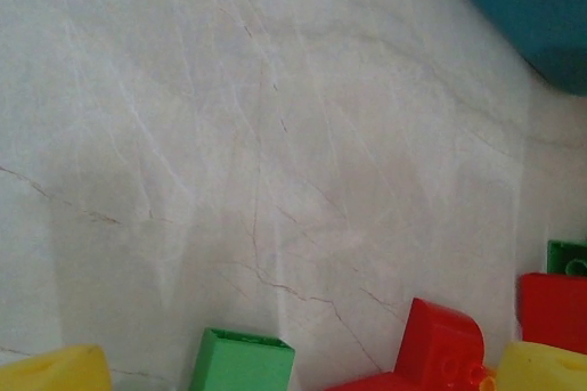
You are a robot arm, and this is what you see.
**Facing the camera, which way do I nudge the red lego near (440,351) so it gets nearer the green lego near (241,379), my left or right?**
Right.

**If the red lego near (440,351) were shoved sideways into the green lego near (241,379), which side of the red lego near (440,351) would take the hit, left or right, as the camera sees it?**
Left.

